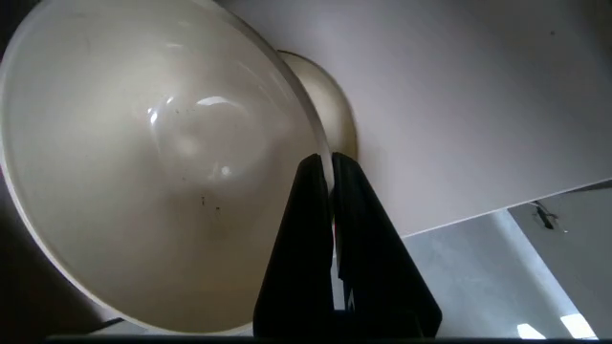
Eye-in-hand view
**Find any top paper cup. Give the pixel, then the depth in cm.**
No top paper cup in view, so I can't say.

